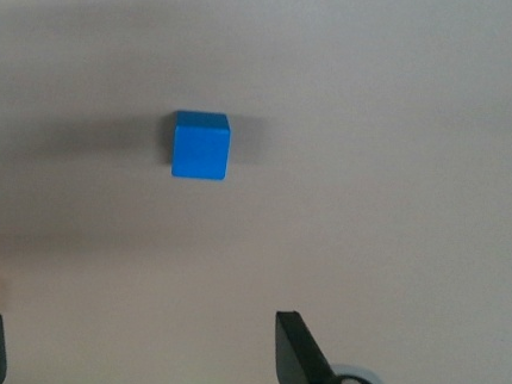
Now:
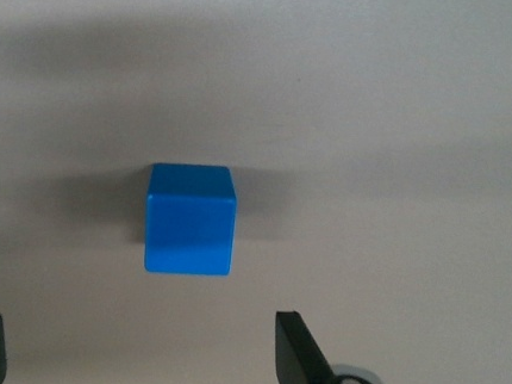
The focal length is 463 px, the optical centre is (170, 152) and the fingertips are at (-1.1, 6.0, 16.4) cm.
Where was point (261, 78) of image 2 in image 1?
[252, 47]
